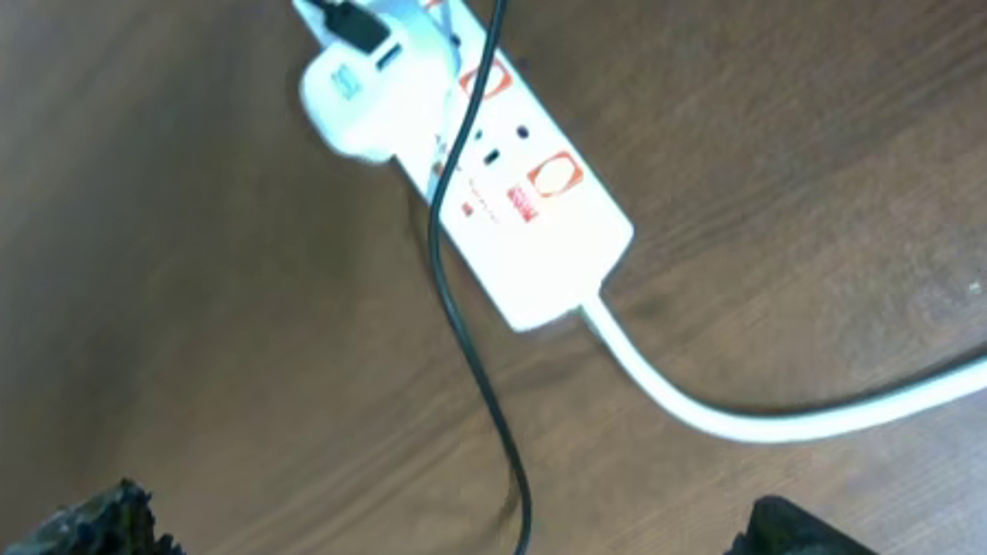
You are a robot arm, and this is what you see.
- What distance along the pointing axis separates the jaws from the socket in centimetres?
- 21.9 centimetres along the approach axis.
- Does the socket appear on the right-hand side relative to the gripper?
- yes
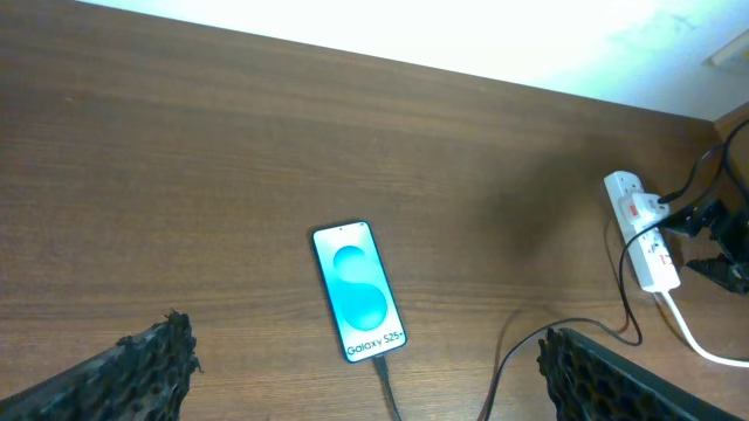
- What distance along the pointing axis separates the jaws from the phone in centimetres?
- 30.2 centimetres along the approach axis.
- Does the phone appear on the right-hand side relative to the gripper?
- no
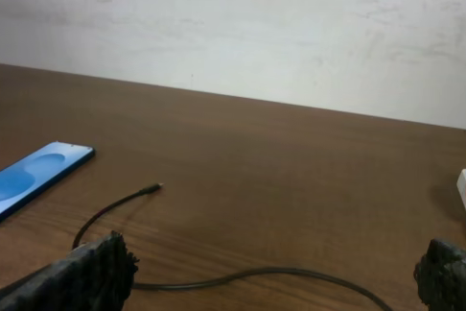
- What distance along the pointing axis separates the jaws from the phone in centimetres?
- 22.9 centimetres along the approach axis.
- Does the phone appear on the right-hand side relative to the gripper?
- no
